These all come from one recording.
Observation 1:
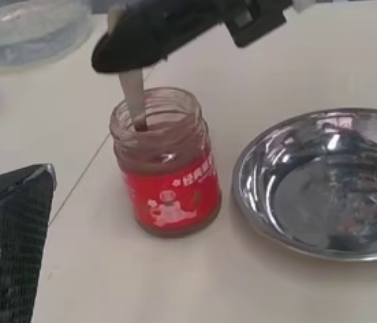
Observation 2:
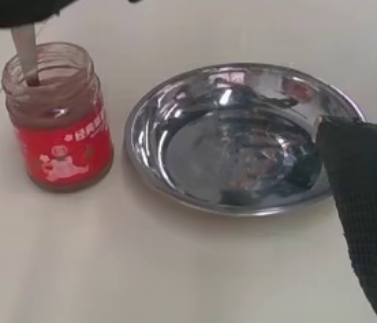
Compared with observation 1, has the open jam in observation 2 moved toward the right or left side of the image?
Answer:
Left
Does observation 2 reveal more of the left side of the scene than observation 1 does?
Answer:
No
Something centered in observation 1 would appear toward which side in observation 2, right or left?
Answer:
Left
